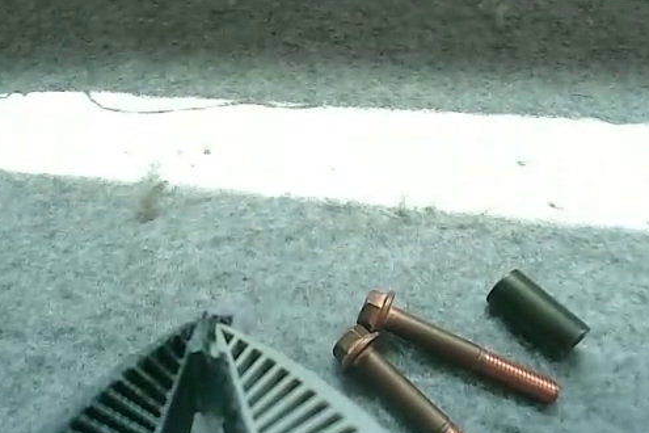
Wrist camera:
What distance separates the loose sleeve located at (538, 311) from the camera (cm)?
22.5 cm.
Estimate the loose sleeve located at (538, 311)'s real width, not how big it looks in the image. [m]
0.019 m.
